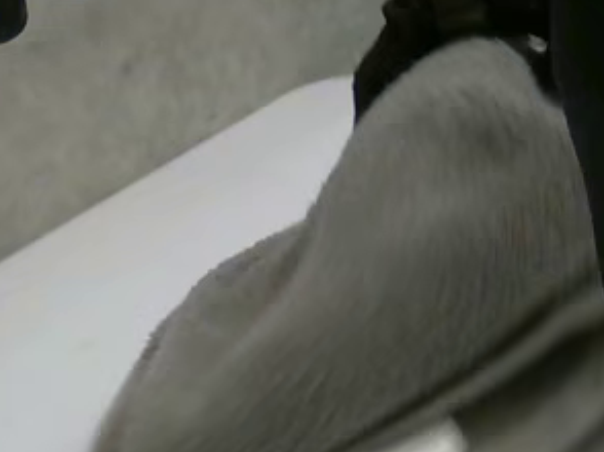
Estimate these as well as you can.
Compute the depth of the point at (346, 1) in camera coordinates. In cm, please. 104.6
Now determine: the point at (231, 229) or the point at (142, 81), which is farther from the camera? point at (142, 81)
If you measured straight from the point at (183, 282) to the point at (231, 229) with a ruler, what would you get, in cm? 7.7
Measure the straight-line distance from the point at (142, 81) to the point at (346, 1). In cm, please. 34.1
